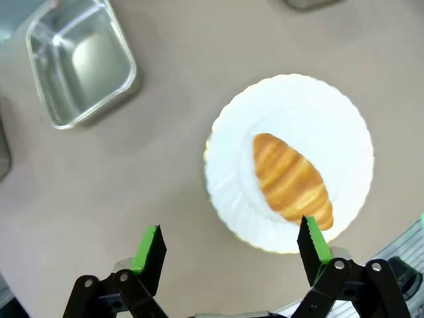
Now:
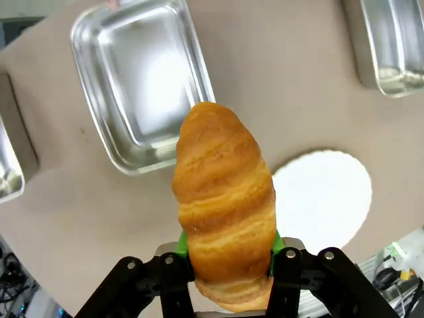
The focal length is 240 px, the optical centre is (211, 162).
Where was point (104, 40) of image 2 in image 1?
[56, 41]
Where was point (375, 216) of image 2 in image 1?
[391, 163]
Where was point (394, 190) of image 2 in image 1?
[400, 122]
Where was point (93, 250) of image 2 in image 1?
[61, 252]
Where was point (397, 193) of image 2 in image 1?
[406, 126]
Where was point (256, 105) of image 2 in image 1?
[183, 54]
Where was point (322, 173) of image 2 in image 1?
[283, 106]
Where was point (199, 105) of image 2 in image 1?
moved
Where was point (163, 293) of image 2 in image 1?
on the gripper
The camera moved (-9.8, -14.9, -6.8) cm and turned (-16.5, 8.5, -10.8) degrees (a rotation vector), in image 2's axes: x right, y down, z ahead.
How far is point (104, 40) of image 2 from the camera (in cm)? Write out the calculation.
Match in image 1: (56, 41)
Lens distortion: too large to triangulate
Depth by eye ≈ 24.7 cm
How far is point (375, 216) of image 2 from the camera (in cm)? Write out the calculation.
Match in image 1: (391, 163)
Lens distortion: too large to triangulate
Depth by eye ≈ 39.2 cm
